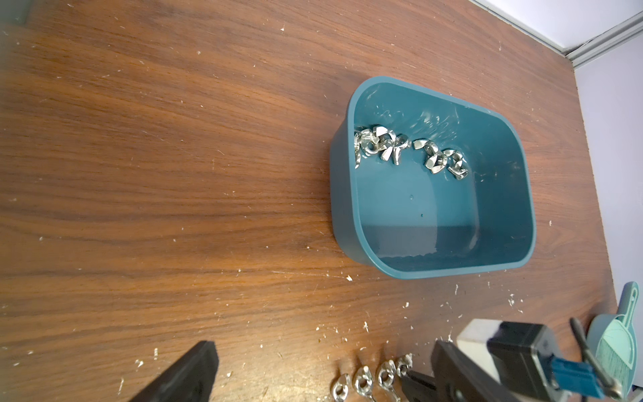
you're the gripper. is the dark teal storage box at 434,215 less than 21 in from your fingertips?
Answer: yes
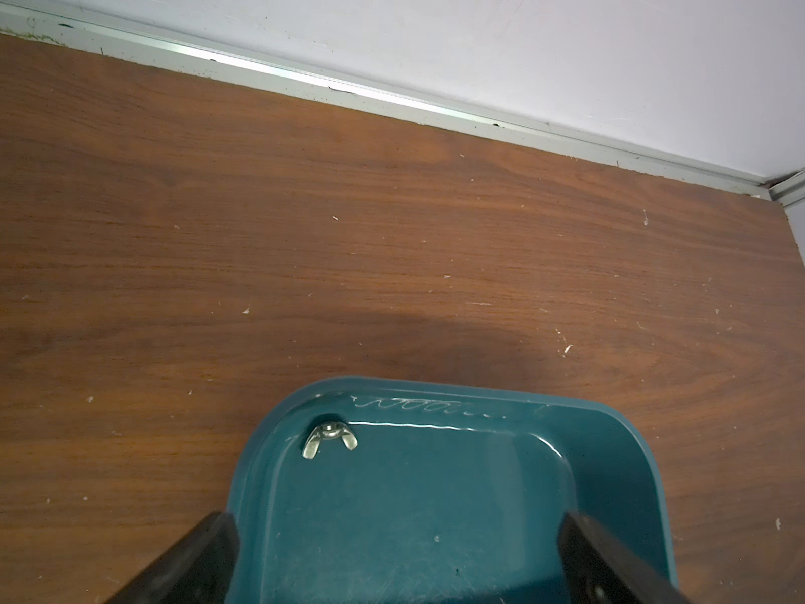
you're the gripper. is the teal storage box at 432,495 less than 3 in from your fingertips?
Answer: no
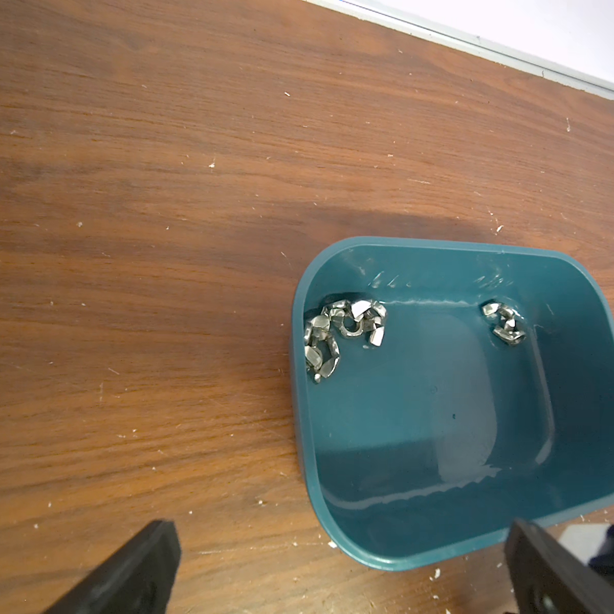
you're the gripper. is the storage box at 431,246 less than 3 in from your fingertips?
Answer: no
